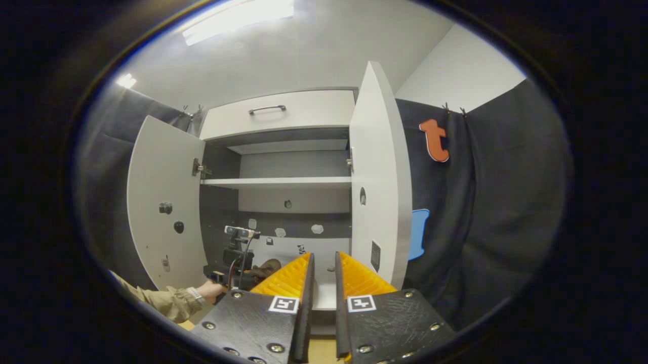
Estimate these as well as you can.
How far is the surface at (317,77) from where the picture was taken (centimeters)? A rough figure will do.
The surface at (317,77) sits about 138 centimeters away.

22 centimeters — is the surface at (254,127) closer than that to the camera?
No

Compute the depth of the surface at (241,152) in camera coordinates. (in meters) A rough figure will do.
Somewhere near 0.61 meters.

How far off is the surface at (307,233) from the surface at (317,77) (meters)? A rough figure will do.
I'd say 1.72 meters.

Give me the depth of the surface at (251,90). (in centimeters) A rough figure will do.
I'd estimate 141 centimeters.

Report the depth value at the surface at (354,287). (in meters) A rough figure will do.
Roughly 0.08 meters from the viewpoint.

